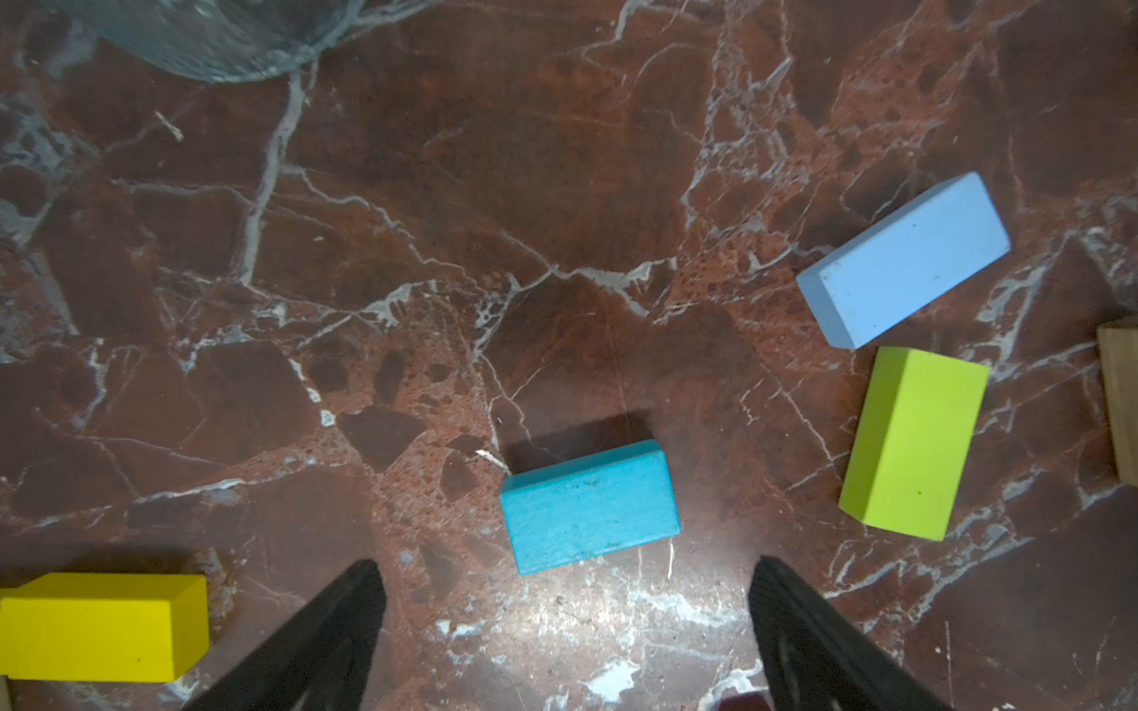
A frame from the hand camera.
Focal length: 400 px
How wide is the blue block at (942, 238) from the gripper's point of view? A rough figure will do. Approximately 3 cm.
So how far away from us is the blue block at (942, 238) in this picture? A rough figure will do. Approximately 13 cm.
